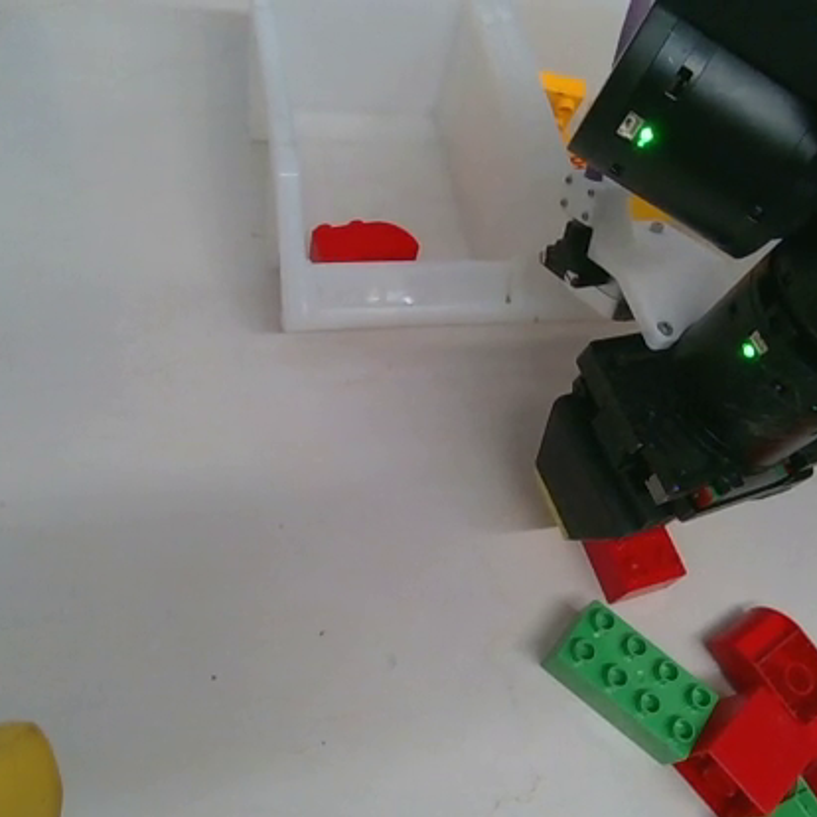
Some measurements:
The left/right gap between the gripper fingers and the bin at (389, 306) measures 2 cm left.
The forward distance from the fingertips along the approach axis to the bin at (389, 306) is 27 cm.
